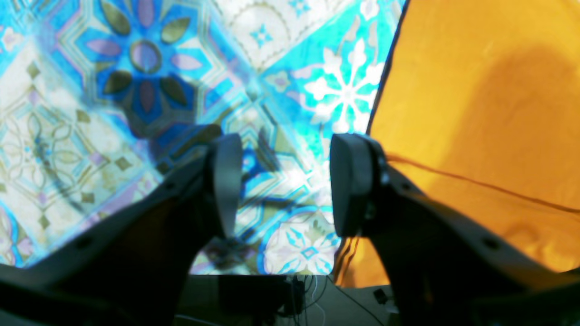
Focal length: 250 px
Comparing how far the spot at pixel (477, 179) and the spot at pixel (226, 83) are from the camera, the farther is the spot at pixel (477, 179).
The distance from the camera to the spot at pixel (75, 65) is 134 mm.
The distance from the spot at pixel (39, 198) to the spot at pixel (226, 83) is 140 mm.
